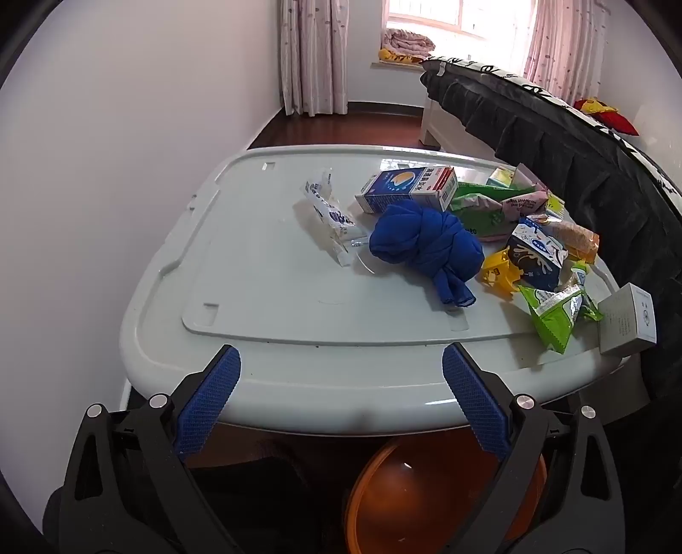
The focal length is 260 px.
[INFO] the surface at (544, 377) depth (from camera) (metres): 0.174
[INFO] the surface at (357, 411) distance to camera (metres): 0.165
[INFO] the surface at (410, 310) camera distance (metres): 0.226
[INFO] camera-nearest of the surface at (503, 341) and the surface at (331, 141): surface at (503, 341)
